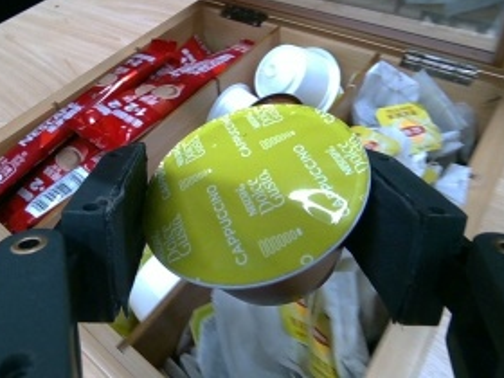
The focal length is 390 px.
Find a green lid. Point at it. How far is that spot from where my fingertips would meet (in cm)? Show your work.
Where the fingertips would meet: at (244, 184), depth ≈ 11.2 cm
Green lid: at (258, 197), depth ≈ 7.4 cm
Forward = object depth - fingertip depth = 7.4 - 11.2 = -3.8 cm
Right of the fingertips ≈ 0.0 cm
Down from the fingertips ≈ 0.0 cm
Total distance = sqrt(forward^2 + right^2 + down^2) = sqrt((-3.8)^2 + 0.0^2 + 0.0^2) = 3.8 cm
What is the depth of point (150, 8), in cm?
46.0
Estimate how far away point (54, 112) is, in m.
0.229
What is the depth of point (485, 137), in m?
0.181
